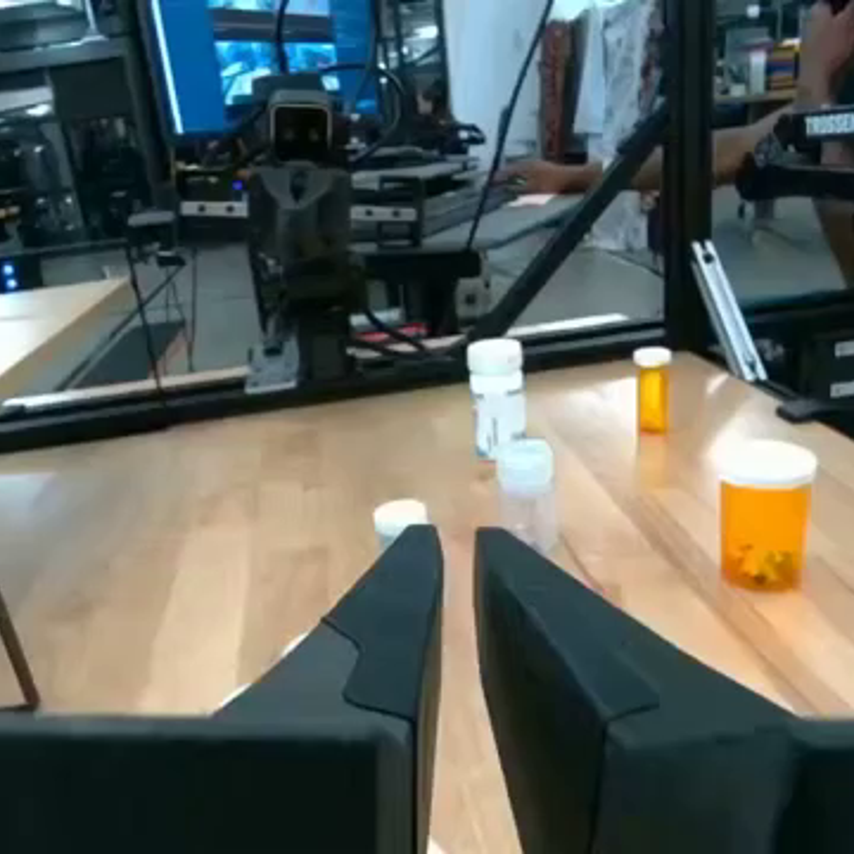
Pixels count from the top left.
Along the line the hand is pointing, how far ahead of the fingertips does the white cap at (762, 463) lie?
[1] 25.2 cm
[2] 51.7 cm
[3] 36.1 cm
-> 1
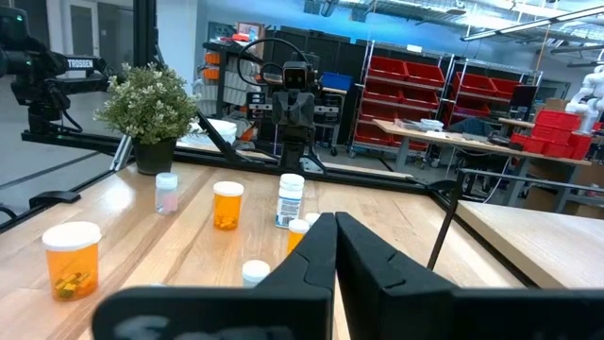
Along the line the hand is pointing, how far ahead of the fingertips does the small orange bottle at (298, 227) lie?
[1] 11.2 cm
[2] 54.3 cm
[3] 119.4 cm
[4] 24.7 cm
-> 4
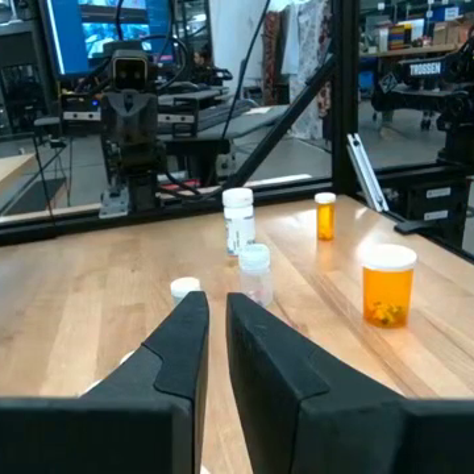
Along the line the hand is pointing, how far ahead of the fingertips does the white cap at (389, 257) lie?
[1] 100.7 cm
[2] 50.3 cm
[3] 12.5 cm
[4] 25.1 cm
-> 4
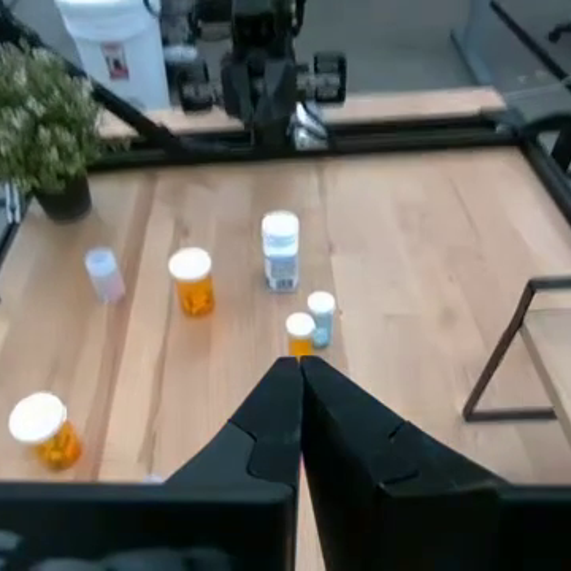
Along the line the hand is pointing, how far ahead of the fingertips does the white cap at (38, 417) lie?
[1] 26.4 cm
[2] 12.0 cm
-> 1
